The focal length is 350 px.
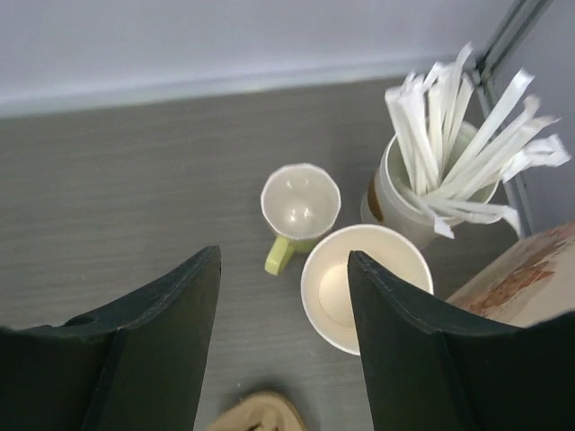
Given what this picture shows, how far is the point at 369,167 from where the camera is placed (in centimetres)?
49.7

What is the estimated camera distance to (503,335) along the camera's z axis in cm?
4.2

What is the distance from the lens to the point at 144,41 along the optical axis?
0.477 metres

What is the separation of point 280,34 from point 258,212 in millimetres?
247

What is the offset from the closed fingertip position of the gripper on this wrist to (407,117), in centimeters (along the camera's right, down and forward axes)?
(10.6, -10.3, 15.6)

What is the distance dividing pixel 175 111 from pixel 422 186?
1.246ft

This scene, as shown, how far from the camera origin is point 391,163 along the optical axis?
35.4 centimetres

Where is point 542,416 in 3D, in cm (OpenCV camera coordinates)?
(3.0, 2.4, 4.1)

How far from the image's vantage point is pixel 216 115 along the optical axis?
0.535 metres

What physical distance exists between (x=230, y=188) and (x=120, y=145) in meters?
0.187

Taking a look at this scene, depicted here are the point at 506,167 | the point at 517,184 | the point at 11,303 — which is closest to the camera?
the point at 506,167

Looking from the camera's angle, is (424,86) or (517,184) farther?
(517,184)

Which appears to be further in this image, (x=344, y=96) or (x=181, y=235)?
(x=344, y=96)

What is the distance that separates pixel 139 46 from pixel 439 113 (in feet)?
1.338

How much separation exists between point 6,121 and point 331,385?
62.6cm

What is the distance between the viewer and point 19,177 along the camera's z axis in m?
0.520

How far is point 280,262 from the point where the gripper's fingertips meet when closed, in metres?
0.217

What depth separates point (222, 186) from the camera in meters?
0.499

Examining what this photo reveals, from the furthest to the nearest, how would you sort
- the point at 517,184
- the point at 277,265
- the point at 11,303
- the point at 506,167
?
the point at 517,184 > the point at 11,303 > the point at 277,265 > the point at 506,167

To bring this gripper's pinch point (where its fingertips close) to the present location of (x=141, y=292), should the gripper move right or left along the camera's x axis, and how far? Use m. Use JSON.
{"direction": "left", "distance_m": 0.037}

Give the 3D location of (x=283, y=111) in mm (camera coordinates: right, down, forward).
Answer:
(-8, -156, 532)

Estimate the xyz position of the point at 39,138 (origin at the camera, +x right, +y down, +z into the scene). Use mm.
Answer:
(-388, -119, 540)

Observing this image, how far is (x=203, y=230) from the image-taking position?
481 millimetres

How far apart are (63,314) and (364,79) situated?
542 millimetres

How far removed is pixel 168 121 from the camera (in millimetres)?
537

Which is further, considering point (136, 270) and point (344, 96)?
point (344, 96)

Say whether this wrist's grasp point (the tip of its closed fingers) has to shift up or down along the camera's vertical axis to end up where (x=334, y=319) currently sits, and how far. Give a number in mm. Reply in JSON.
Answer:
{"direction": "down", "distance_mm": 67}
